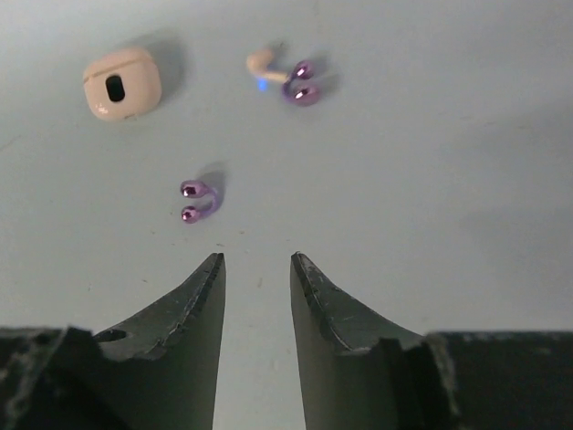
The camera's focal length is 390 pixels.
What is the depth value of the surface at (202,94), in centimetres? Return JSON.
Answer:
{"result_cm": 27.0}
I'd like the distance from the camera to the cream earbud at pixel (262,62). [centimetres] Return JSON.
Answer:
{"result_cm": 25.8}
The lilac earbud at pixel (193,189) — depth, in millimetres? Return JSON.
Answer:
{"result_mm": 260}
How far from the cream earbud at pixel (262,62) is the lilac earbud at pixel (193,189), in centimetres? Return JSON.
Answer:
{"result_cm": 9.5}
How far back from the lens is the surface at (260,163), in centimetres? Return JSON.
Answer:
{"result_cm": 26.6}
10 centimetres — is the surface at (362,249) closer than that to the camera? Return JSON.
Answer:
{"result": false}
